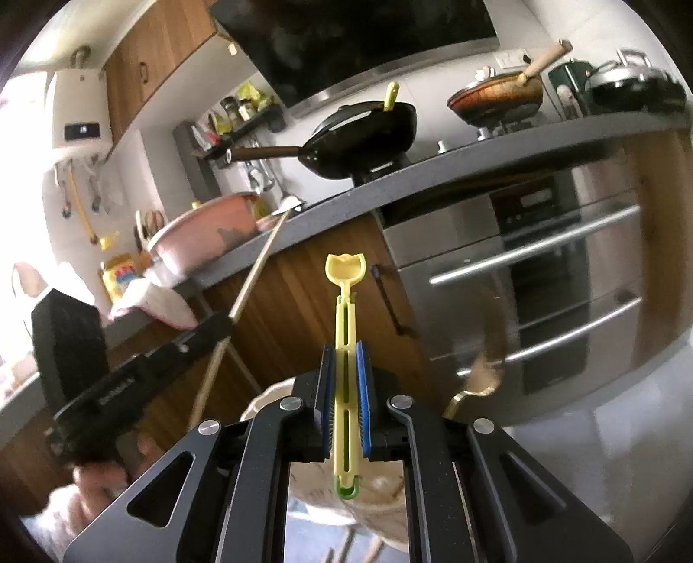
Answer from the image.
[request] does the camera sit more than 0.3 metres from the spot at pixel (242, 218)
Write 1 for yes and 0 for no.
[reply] 1
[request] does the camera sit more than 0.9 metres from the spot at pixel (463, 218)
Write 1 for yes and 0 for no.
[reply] 0
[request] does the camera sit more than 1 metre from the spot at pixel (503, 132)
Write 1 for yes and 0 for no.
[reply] 0
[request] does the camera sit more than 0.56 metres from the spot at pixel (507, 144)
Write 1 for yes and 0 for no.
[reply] 0
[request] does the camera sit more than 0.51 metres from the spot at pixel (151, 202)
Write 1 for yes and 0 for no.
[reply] 1
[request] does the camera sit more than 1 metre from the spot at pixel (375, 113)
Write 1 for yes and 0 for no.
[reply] 0
